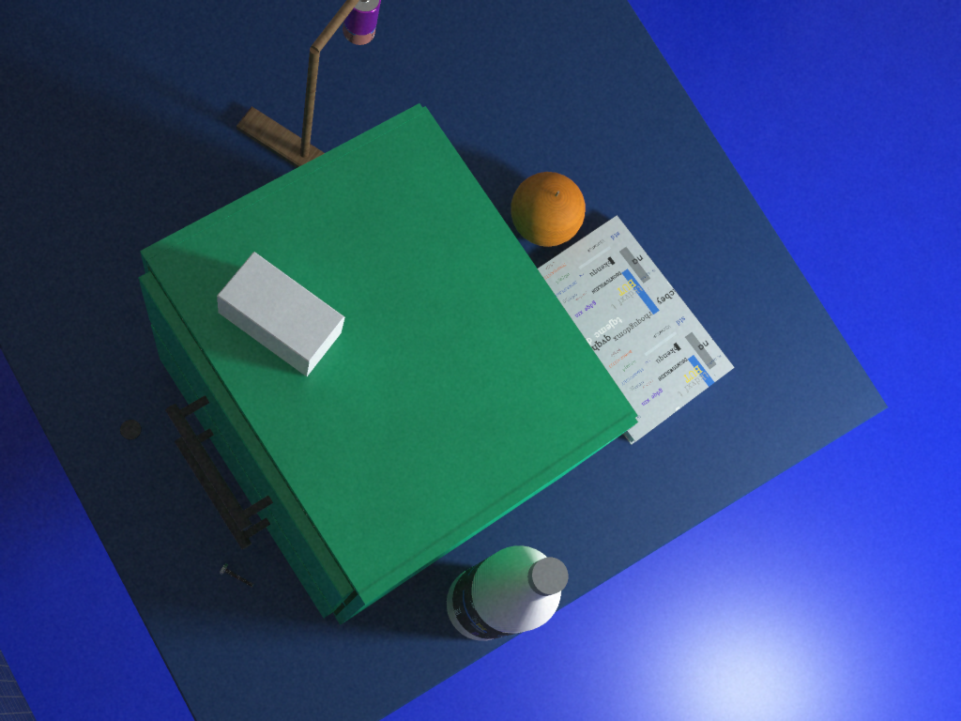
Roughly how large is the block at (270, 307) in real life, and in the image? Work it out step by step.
True size ≈ 9.5 cm
Opposite edges: (231, 279), (328, 348)
Size in pixels = √((328 − 231)² + (348 − 279)²) = 119 px
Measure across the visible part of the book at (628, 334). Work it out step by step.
True size ≈ 22.0 cm
Opposite edges: (565, 250), (682, 406)
Size in pixels = √((682 − 565)² + (406 − 250)²) = 195 px
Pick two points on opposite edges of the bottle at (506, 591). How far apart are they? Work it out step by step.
True size ≈ 7.3 cm
Opposite edges: (497, 552), (517, 632)
Size in pixels = √((517 − 497)² + (632 − 552)²) = 82 px
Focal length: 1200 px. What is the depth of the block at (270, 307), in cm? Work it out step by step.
Distance from the camera = focal length × true size ÷ size in pixels = 1200 × 9.5 ÷ 119 = 95.8 cm
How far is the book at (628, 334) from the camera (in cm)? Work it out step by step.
Distance from the camera = focal length × true size ÷ size in pixels = 1200 × 22.0 ÷ 195 = 135.4 cm
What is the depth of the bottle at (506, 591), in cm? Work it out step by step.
Distance from the camera = focal length × true size ÷ size in pixels = 1200 × 7.3 ÷ 82 = 106.8 cm
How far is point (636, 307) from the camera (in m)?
1.365
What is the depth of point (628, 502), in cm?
131.9
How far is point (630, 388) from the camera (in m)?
1.337
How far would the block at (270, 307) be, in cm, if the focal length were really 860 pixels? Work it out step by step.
Distance from the camera = focal length × true size ÷ size in pixels = 860 × 9.5 ÷ 119 = 68.7 cm
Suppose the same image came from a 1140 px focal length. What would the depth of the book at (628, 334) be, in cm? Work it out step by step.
Distance from the camera = focal length × true size ÷ size in pixels = 1140 × 22.0 ÷ 195 = 128.6 cm
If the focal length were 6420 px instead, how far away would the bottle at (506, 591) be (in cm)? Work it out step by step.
Distance from the camera = focal length × true size ÷ size in pixels = 6420 × 7.3 ÷ 82 = 571.5 cm
